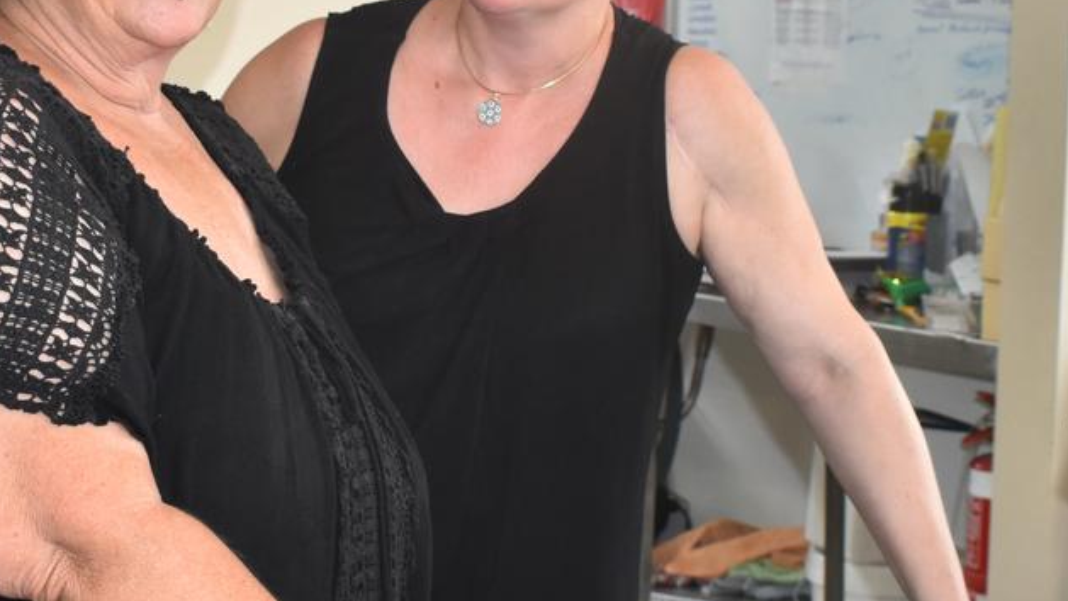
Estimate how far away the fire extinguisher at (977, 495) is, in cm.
361.9
